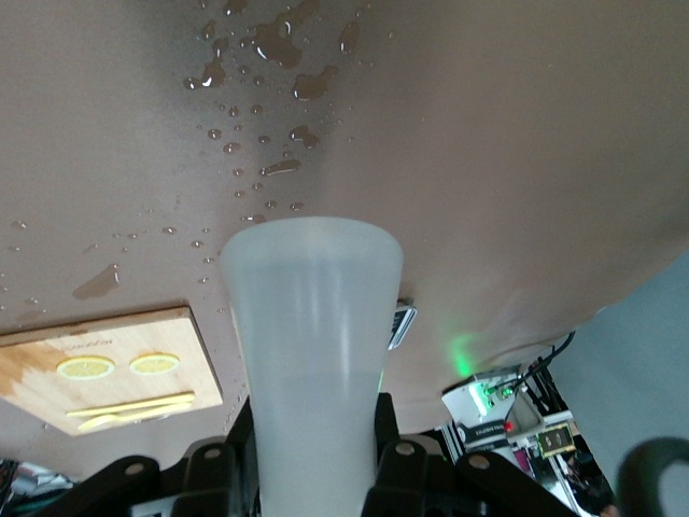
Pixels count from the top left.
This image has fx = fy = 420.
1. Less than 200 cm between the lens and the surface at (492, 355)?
yes
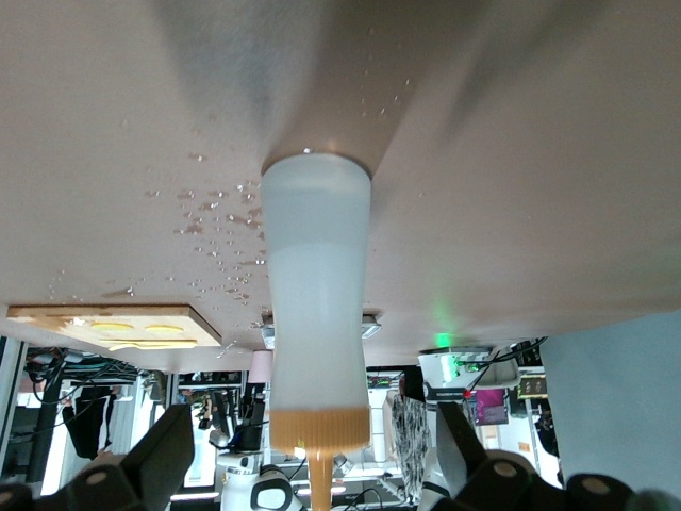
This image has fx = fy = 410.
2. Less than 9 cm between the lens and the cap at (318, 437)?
no
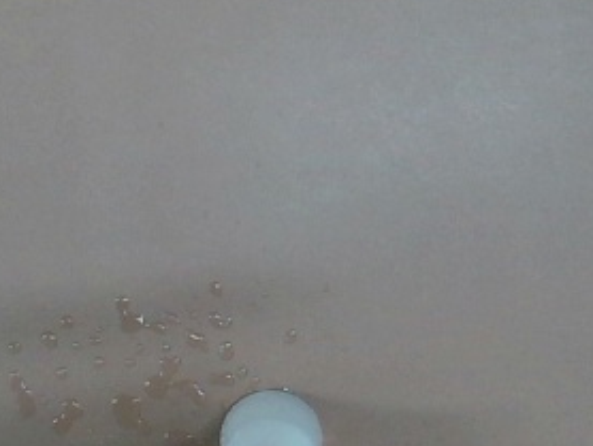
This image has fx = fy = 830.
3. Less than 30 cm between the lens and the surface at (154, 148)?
no
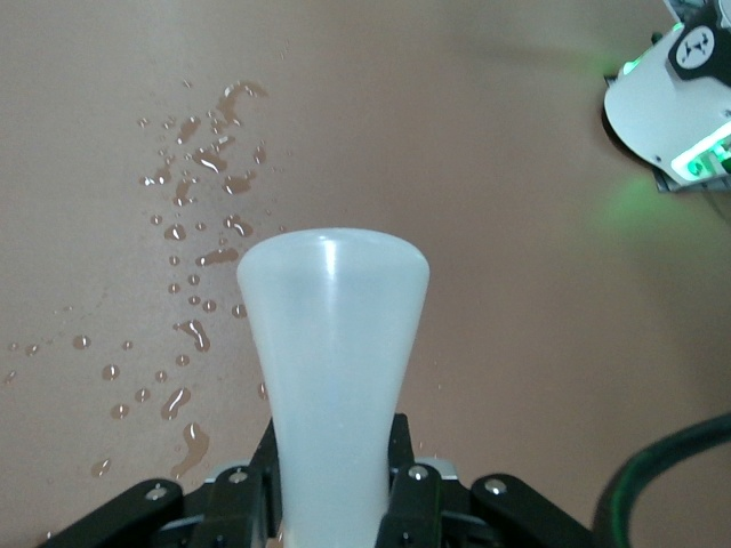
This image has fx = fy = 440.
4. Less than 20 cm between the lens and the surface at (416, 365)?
no
